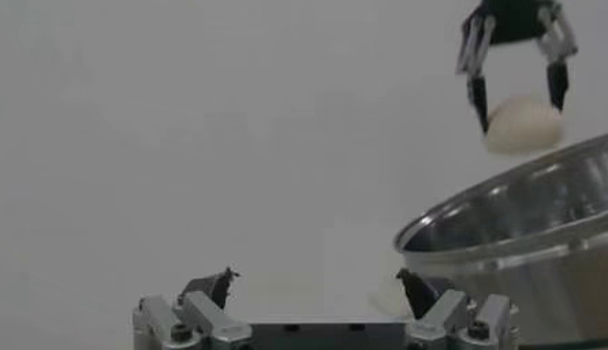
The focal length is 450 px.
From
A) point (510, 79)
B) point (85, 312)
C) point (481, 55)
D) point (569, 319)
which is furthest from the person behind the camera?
point (510, 79)

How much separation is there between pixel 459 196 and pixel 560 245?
20.0 cm

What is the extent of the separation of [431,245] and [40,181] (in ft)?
1.67

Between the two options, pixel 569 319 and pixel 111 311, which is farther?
pixel 111 311

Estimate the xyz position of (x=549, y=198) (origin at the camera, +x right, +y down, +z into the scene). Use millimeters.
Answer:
(237, 23, 437)

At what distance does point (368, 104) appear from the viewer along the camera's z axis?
0.69 meters

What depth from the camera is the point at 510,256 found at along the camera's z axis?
280 millimetres

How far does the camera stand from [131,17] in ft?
2.05

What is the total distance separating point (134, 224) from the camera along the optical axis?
617mm

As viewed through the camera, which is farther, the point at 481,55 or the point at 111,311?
the point at 111,311

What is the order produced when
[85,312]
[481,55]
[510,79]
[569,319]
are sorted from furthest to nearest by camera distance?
[510,79] > [85,312] > [481,55] > [569,319]

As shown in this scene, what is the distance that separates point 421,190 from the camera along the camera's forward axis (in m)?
0.69

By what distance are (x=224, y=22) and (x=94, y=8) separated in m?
0.18

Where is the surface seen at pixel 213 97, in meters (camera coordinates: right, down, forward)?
(-0.129, -0.110, 0.640)

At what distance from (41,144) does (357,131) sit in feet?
1.46

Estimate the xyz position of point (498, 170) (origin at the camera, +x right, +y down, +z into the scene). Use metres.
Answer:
(0.305, -0.007, 0.712)

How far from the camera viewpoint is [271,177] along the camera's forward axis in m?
0.65

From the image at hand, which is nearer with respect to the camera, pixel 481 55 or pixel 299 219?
pixel 481 55

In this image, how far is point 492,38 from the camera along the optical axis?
0.42 metres

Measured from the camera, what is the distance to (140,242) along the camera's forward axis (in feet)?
2.02

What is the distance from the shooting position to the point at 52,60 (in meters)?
0.60

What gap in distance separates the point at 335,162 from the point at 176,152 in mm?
229

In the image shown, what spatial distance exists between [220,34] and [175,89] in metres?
0.10
